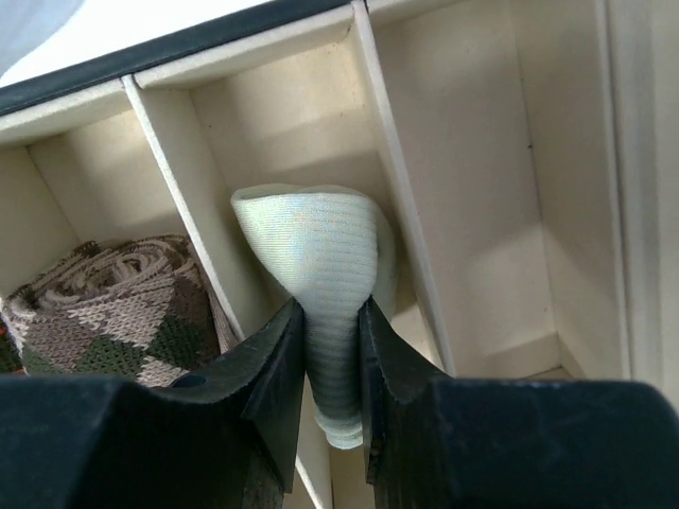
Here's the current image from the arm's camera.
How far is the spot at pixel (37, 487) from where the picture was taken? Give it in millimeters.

Somewhere near 29mm.

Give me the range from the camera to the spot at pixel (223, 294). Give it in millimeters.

Somewhere near 116mm.

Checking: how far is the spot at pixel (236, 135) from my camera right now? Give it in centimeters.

The depth is 14.2cm.

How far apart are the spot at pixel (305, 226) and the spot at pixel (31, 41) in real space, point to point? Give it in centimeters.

Straight line: 10.4cm.

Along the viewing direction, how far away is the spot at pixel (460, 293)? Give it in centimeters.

17.0cm or so.

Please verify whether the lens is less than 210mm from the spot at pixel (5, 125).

Yes.

